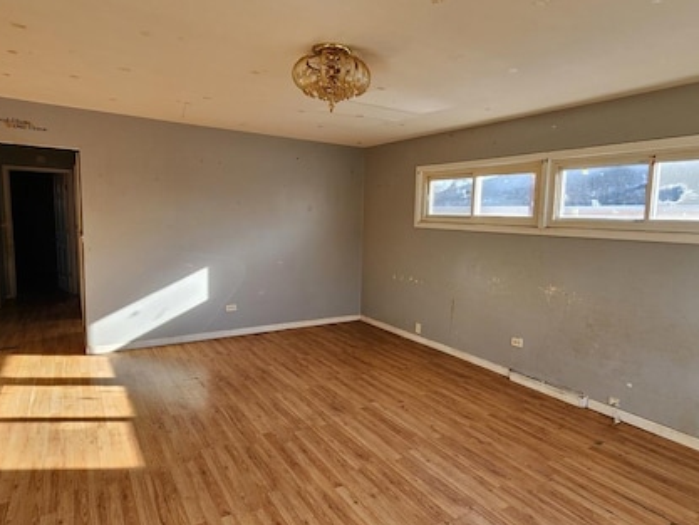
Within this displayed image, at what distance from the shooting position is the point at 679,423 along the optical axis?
9.00 ft

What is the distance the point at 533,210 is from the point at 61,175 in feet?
23.4

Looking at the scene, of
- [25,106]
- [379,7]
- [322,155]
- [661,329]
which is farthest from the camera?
[322,155]

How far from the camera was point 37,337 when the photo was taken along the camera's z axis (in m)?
4.92

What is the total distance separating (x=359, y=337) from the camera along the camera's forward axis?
17.1ft

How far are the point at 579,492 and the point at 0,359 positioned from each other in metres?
4.97

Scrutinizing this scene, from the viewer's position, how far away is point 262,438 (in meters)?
2.84

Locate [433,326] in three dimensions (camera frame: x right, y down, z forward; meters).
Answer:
(0.99, 0.73, 4.81)

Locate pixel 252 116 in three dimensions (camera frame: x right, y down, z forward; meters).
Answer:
(-0.93, -1.43, 4.26)

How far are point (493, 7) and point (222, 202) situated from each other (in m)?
3.83

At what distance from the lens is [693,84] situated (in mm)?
2648

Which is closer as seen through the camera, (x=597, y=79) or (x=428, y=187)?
(x=597, y=79)

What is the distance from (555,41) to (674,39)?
577 millimetres

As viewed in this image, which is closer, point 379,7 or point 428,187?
point 379,7

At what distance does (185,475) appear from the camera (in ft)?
8.00

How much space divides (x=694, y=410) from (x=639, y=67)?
223cm

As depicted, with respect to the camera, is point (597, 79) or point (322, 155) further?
point (322, 155)

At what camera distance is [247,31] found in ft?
7.33

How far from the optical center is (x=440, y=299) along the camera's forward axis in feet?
15.5

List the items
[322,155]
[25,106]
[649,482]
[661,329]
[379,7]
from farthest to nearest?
[322,155]
[25,106]
[661,329]
[649,482]
[379,7]

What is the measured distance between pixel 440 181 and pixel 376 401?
2.61m

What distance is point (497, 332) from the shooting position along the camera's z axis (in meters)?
4.05

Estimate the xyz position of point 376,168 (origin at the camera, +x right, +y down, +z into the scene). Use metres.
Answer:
(0.39, -1.25, 5.68)
